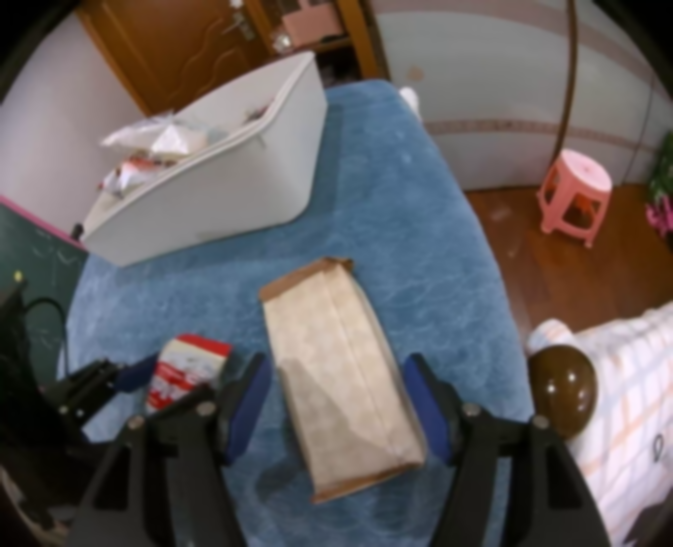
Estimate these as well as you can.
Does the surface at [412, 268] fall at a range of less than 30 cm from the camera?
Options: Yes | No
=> Yes
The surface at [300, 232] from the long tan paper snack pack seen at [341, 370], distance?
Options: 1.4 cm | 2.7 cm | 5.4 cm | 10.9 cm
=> 10.9 cm
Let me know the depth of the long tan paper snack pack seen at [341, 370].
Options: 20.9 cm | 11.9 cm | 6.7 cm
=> 11.9 cm
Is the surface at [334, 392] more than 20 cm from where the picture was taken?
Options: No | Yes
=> No
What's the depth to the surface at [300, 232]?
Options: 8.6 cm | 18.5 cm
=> 18.5 cm
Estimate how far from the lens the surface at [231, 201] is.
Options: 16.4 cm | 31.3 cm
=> 16.4 cm
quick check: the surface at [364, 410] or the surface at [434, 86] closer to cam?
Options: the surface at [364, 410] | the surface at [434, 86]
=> the surface at [364, 410]
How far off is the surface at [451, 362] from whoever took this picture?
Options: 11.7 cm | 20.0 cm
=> 11.7 cm
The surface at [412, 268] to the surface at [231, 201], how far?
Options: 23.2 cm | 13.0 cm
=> 13.0 cm
